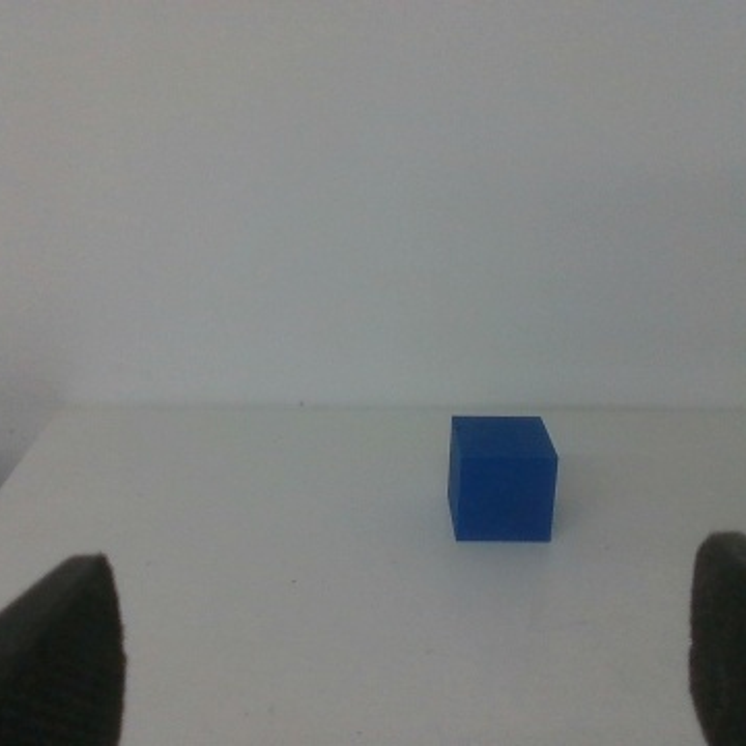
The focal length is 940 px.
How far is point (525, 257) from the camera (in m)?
0.62
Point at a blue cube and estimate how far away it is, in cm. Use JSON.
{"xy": [500, 452], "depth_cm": 48.6}
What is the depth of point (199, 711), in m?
0.39
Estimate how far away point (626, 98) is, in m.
0.58
